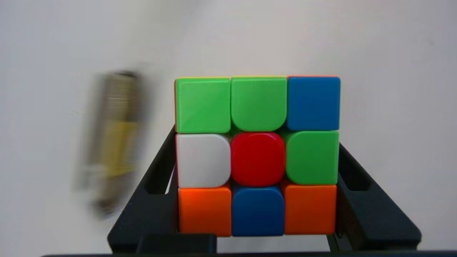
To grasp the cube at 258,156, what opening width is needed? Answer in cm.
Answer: 1.9
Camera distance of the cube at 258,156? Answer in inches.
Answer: 3.2
